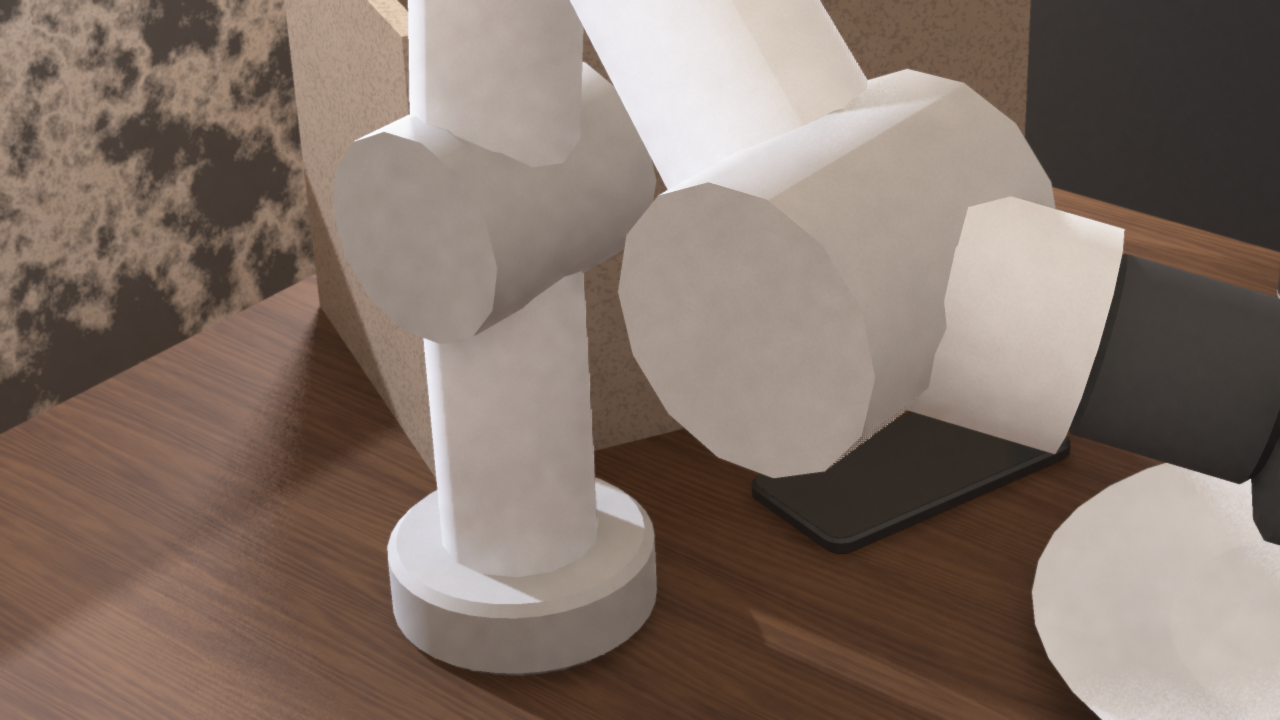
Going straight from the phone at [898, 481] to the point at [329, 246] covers 32 cm.
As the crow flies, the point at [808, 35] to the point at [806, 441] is 12 cm.
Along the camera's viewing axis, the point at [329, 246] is 122 cm out.
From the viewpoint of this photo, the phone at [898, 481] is 108 cm away.
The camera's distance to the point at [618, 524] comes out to 101 cm.
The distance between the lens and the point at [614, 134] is 92 cm.
